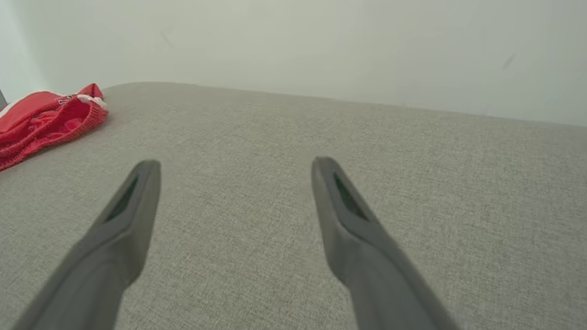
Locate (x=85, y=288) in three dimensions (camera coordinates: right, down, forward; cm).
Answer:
(-3.8, 2.3, 6.6)

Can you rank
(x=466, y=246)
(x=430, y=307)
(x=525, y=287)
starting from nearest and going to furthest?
1. (x=430, y=307)
2. (x=525, y=287)
3. (x=466, y=246)

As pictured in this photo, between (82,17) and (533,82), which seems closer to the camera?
(533,82)

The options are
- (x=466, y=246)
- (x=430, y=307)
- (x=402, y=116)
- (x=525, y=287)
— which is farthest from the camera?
(x=402, y=116)

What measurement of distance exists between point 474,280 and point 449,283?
0.043 feet

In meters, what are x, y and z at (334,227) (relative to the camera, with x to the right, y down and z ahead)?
(0.009, 0.015, 0.092)

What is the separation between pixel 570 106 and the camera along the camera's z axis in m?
0.490

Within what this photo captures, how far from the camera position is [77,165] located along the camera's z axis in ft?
1.170

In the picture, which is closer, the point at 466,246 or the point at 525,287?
the point at 525,287

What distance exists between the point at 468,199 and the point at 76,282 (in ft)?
0.817

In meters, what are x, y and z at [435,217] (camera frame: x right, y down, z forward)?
(0.089, 0.032, 0.250)

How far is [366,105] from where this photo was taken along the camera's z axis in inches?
15.69

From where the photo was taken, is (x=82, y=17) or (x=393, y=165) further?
(x=82, y=17)

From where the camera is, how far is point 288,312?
0.669 feet

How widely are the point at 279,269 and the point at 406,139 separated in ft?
0.563

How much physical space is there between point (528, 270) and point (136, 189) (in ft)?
0.685

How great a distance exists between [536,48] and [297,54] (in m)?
0.318

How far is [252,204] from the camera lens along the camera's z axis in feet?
0.900

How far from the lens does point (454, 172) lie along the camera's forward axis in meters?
0.288

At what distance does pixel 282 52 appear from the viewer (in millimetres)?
625

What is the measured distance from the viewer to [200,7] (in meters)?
0.653

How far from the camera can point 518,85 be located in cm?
50.2

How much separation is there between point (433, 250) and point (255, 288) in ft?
0.343
